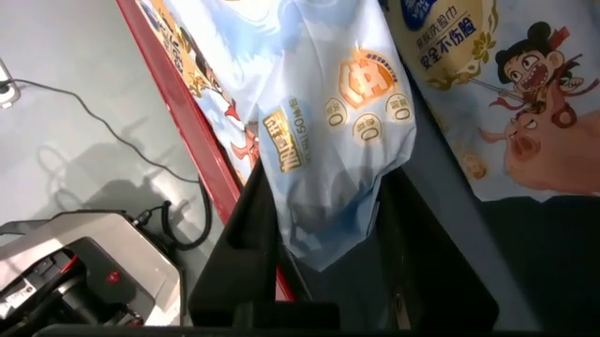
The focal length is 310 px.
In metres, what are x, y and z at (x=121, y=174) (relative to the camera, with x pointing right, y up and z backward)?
(-0.612, -0.024, -1.067)

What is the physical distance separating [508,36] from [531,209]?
0.142m

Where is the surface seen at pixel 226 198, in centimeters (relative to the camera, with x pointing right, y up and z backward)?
(-4.7, -2.1, -20.4)

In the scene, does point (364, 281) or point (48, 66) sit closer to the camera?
point (364, 281)

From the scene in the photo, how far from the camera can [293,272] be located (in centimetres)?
19.4

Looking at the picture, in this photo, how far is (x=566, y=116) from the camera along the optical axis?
13.8 cm

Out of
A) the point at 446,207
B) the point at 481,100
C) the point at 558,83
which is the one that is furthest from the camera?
the point at 446,207

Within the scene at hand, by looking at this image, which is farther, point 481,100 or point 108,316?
point 108,316

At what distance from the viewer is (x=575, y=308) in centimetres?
21.9

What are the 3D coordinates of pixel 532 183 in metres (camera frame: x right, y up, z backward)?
(0.125, -0.009, -0.162)

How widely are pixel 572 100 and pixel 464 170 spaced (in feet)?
0.265

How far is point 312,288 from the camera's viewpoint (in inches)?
7.59

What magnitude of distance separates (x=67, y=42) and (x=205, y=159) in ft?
4.040

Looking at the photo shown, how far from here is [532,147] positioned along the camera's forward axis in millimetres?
156

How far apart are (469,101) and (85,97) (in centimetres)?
124.9

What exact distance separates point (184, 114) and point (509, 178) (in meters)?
0.208

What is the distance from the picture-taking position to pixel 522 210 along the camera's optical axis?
0.223m

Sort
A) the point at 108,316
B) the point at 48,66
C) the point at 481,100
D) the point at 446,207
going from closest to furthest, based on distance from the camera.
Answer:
1. the point at 481,100
2. the point at 446,207
3. the point at 108,316
4. the point at 48,66

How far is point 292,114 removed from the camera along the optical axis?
0.289ft

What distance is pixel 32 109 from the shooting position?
1.053m

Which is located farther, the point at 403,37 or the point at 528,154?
the point at 403,37

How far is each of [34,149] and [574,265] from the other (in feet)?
4.513

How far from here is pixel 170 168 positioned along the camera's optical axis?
1.087 metres
